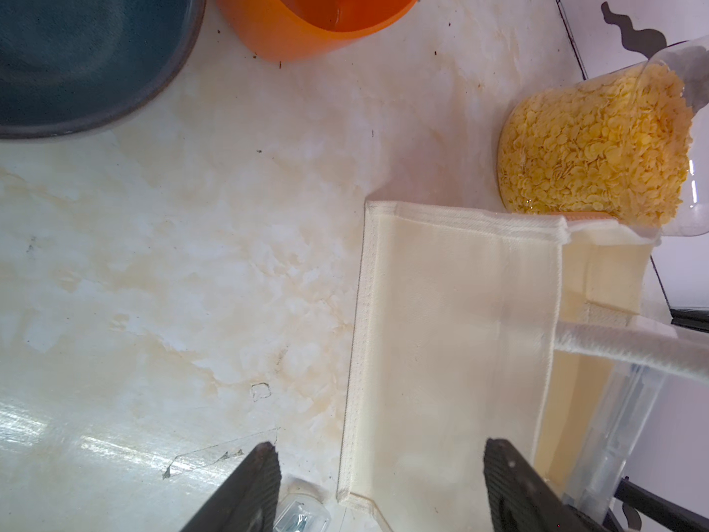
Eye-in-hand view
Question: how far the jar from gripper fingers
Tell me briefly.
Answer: About 29.7 centimeters from the jar.

